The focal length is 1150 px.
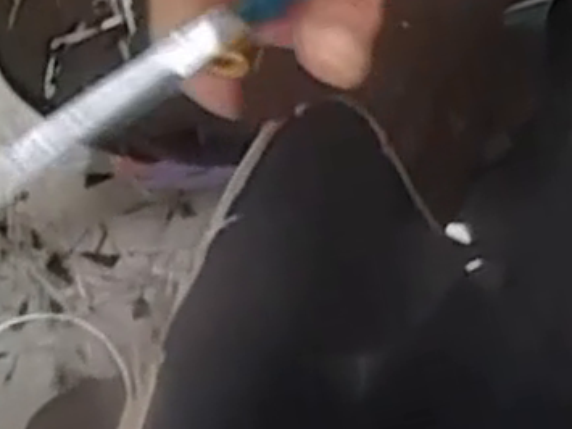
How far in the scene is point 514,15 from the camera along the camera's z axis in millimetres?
423

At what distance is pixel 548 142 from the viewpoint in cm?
41.3

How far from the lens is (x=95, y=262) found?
101.8cm

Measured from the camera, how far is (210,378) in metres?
0.395

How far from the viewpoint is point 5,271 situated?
1020 mm

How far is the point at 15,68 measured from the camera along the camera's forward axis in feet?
1.756

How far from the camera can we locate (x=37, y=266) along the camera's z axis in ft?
3.344

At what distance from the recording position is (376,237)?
400 mm

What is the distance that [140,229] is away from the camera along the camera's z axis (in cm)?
101.7
